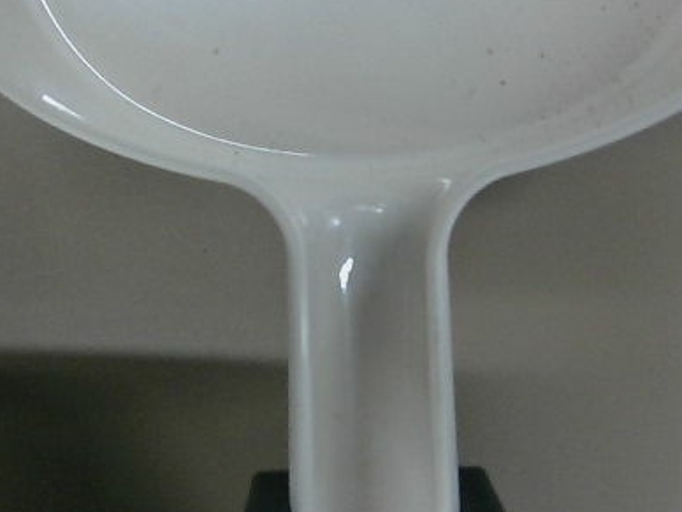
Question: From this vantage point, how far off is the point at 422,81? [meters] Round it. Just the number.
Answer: 0.23

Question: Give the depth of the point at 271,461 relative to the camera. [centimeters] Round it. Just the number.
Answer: 25

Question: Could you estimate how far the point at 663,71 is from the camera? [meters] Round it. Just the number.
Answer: 0.22

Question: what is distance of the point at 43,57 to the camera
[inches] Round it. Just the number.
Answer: 8

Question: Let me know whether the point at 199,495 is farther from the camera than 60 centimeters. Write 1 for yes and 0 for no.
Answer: 0

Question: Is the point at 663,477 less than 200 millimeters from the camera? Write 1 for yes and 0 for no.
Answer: 0

